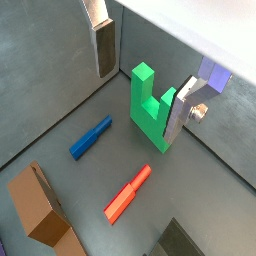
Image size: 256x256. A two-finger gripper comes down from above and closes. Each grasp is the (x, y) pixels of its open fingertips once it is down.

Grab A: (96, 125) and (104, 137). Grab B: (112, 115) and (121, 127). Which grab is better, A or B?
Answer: A

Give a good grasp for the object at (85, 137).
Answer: [[79, 136], [93, 153]]

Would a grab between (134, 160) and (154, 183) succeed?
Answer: No

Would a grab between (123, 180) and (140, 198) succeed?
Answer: Yes

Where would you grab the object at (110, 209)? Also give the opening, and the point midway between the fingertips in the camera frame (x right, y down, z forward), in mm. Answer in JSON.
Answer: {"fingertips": [[121, 182], [137, 205]], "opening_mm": 43, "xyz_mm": [8, 87, 281]}

